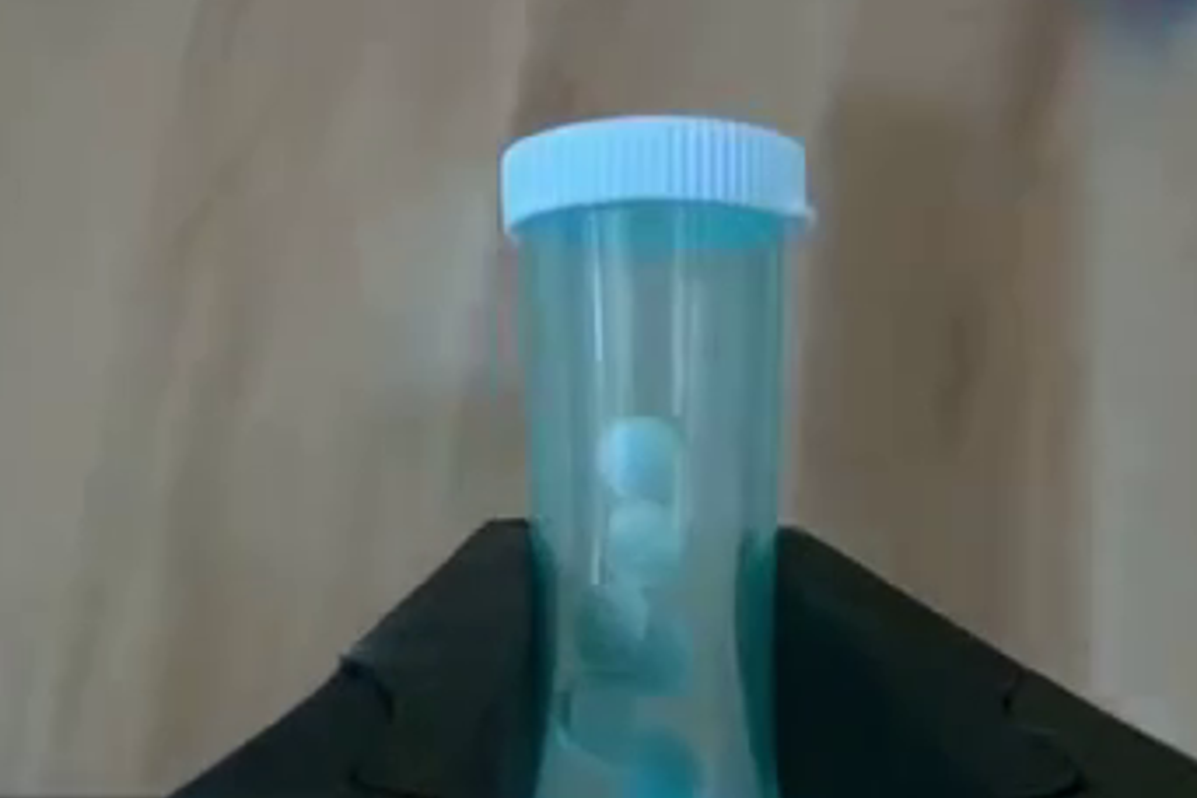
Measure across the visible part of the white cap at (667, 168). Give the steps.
Physical size ≈ 2.7 cm
Opposite edges: (501, 175), (802, 164)
Apparent size = √((802 - 501)² + (175 - 164)²) = 301 px
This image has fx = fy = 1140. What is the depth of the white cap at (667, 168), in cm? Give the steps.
Depth = focal length × physical size / apparent size = 1140 × 2.7 / 301 = 10.2 cm
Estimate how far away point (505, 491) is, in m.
0.142
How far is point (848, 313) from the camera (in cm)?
15.9
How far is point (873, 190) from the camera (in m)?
0.165
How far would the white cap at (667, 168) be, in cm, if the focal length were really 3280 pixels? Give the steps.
Depth = focal length × physical size / apparent size = 3280 × 2.7 / 301 = 29.4 cm
